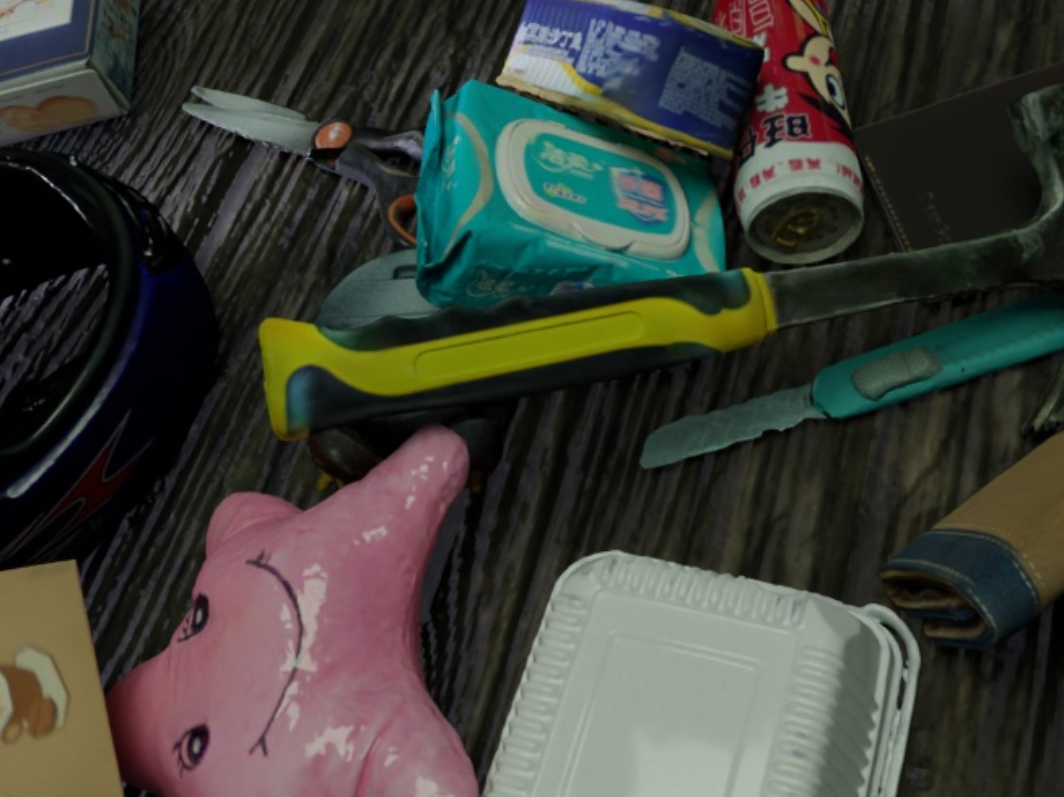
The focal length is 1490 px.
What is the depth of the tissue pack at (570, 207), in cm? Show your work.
Edge pixels: (414, 193), (719, 193)
Real size ≈ 12.3 cm
Size in the image = 719 − 414 = 305 px
Depth = focal length × real size / size in the image = 1490 × 12.3 / 305 = 60.1 cm
